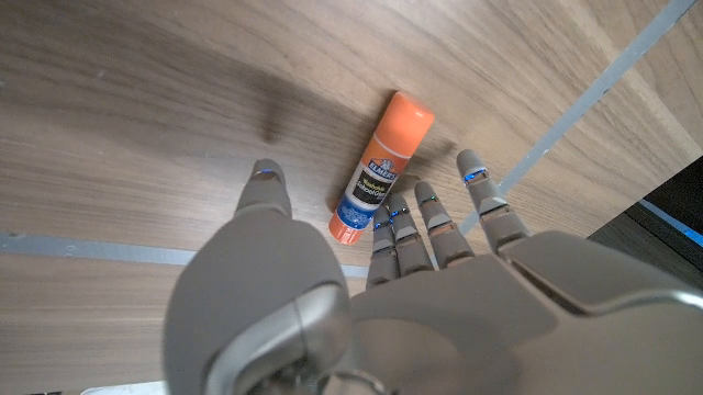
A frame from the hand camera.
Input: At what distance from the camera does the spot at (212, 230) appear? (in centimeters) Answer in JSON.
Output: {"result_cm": 18.5}
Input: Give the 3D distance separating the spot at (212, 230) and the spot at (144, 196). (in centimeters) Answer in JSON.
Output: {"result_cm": 4.6}
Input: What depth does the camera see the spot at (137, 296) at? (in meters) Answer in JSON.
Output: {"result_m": 0.214}
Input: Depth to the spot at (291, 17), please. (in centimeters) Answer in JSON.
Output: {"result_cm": 11.4}
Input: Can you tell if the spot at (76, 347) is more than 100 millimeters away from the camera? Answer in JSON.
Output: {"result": true}
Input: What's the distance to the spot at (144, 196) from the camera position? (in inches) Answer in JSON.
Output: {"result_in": 6.1}
